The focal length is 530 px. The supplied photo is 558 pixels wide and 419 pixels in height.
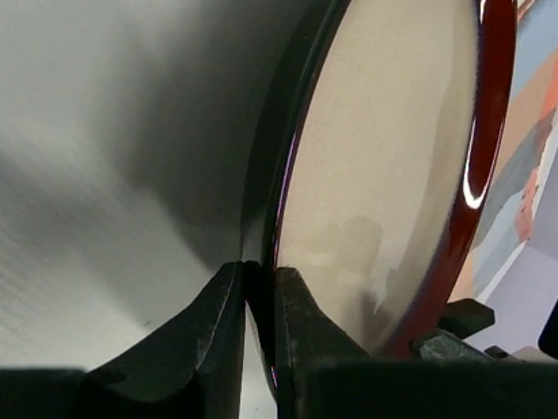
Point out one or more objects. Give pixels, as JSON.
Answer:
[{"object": "plate", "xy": [397, 124]}]

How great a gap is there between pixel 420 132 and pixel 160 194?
0.118m

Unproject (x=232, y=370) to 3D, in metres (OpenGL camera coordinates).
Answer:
(-0.010, -0.036, -0.117)

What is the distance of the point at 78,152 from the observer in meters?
0.139

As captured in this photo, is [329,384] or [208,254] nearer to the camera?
[329,384]

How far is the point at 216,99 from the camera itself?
0.555 ft

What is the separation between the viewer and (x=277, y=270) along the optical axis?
13.2 centimetres

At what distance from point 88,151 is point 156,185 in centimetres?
3.0

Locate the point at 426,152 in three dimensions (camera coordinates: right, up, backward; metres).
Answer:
(0.068, 0.026, -0.242)

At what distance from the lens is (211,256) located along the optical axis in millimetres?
209

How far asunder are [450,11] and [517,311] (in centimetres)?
87.2

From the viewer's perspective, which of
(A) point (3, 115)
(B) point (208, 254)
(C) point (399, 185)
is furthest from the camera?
(C) point (399, 185)

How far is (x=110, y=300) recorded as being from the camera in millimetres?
177

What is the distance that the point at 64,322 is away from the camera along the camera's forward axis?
0.543 ft

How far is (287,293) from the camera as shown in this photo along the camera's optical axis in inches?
4.51

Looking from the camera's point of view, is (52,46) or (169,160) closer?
(52,46)

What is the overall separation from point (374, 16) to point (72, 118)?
0.095 m

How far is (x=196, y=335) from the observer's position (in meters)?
0.091
